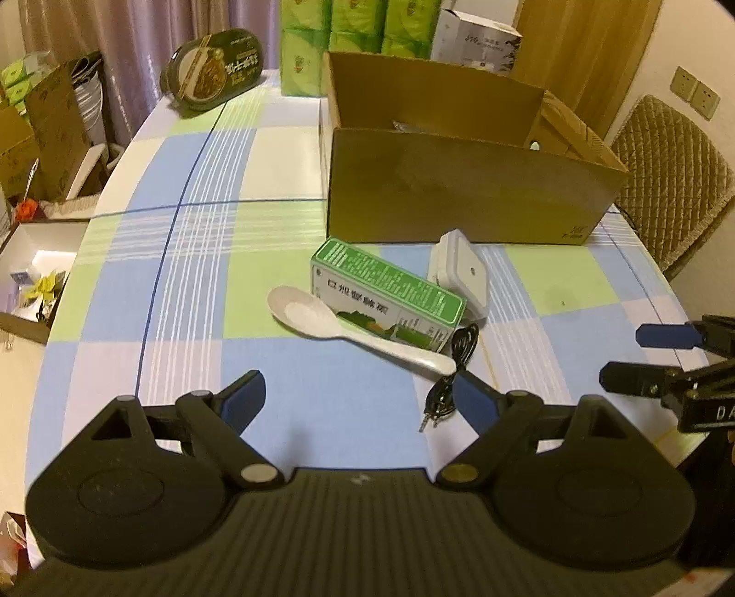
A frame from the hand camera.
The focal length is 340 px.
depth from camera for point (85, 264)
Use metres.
0.279 m.

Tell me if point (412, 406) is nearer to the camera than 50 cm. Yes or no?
Yes.

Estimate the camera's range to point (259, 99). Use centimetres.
51.1 cm.

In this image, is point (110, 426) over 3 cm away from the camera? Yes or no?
Yes.

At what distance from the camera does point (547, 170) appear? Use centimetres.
27.4 cm.

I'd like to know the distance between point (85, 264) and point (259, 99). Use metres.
0.403 m.

